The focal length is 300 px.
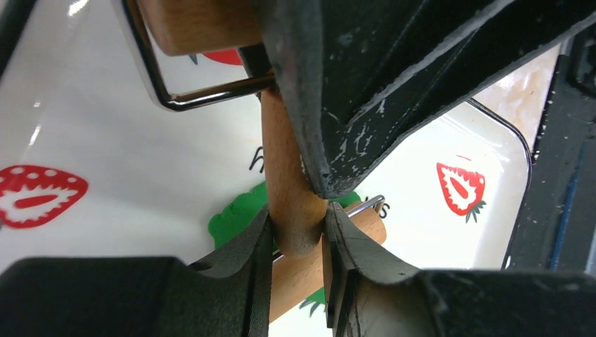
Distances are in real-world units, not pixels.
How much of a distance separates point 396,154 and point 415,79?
16.5 cm

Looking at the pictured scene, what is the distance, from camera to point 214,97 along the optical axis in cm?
7.0

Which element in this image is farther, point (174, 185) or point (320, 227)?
point (174, 185)

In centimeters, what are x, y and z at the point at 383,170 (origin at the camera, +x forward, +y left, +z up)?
(22.1, -5.8, -0.2)

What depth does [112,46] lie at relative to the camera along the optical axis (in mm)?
152

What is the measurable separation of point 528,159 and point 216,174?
28.5 cm

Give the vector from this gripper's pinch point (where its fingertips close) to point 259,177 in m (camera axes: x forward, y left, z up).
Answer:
(0.036, 0.026, 0.014)

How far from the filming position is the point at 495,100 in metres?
0.263

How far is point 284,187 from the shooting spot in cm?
10.1

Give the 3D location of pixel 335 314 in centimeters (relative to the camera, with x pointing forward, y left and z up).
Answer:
(10.6, -1.1, -5.2)

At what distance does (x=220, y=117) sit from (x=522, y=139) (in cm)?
27.2

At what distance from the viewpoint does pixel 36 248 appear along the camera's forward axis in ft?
0.478

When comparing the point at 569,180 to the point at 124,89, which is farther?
the point at 569,180

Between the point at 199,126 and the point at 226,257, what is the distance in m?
0.108

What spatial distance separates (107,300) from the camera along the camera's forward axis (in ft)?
0.100

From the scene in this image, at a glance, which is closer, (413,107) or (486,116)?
(413,107)

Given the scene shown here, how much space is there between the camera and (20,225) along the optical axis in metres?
0.143

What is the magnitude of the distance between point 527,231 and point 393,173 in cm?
17.1

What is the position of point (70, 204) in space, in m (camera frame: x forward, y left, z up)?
(0.149, 0.116, -0.018)

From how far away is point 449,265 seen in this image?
253 mm

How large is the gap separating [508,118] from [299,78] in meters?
0.290

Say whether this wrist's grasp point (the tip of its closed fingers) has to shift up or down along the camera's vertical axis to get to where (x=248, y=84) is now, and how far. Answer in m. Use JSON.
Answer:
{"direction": "up", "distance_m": 0.039}

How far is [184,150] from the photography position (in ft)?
0.551

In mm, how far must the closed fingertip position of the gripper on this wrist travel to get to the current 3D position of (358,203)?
63

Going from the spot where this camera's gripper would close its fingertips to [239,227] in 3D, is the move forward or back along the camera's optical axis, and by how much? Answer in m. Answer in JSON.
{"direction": "forward", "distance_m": 0.030}

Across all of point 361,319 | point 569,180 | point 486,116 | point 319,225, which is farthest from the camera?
point 569,180

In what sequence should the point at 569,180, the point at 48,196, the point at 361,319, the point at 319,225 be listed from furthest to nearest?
1. the point at 569,180
2. the point at 48,196
3. the point at 319,225
4. the point at 361,319
